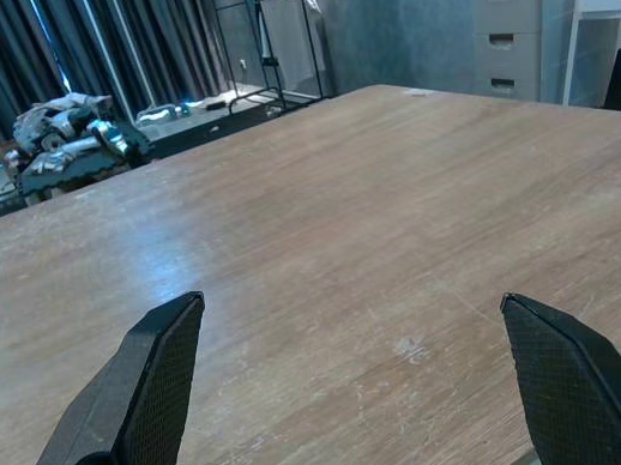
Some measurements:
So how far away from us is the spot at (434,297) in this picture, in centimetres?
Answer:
30.1 centimetres
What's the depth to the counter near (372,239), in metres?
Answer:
0.387 metres
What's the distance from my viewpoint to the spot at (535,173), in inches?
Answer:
17.0 inches
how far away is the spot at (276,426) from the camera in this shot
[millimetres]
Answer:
235 millimetres
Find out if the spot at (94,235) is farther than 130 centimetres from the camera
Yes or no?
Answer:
no
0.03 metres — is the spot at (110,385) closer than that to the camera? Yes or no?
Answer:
no
